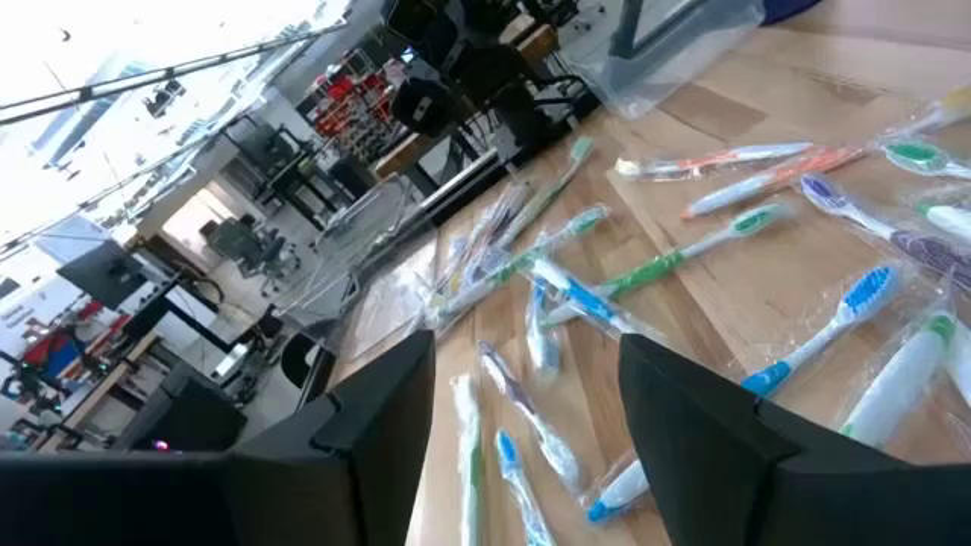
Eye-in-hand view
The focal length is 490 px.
Based on the hand-eye camera, up or down to aim at the blue-bristled toothbrush near 510,463?
Should be down.
which way to nudge the arm for the purple-handled brush near 929,249, left or right
I'd say right.
